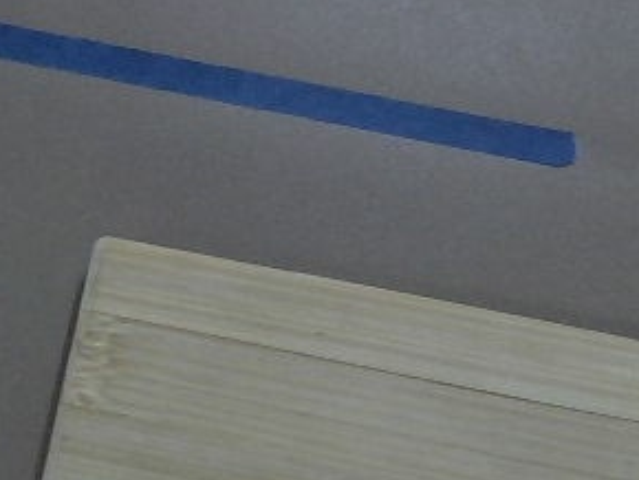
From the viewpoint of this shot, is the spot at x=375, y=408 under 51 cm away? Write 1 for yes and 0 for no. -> 1
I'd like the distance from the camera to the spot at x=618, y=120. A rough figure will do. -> It's about 29 cm away.
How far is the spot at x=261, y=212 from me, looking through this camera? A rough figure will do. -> Looks like 27 cm.
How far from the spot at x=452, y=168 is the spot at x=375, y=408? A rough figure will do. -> That's roughly 7 cm.
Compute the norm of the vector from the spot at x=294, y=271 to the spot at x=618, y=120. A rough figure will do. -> Estimated: 10 cm.
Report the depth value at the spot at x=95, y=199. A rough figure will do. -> It's 26 cm away.
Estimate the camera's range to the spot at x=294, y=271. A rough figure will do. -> About 27 cm.
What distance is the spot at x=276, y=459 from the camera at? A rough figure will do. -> Roughly 24 cm.
